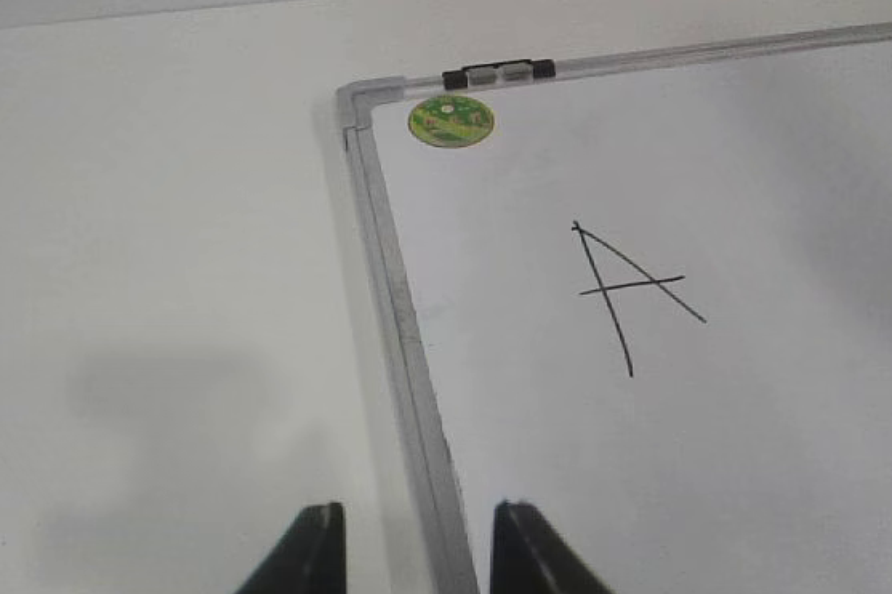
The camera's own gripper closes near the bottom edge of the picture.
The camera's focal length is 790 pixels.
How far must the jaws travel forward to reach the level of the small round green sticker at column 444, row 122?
Roughly 438 mm.
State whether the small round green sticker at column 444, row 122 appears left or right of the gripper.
Right.
